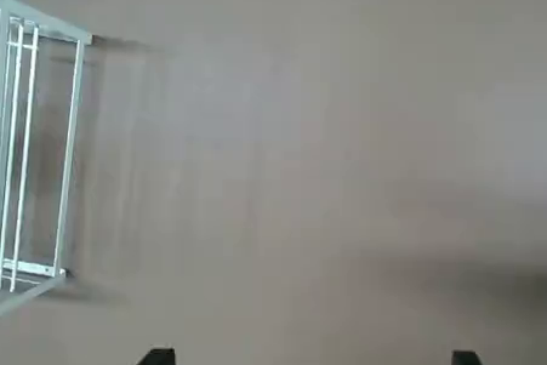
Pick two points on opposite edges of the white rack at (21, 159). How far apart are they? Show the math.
Physical size ≈ 32.0 cm
Endpoints: (21, 3), (21, 303)
Size in the image = 303 - 3 = 300 px
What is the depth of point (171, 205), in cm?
60.0
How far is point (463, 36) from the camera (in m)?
0.580
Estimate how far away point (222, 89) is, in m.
0.584
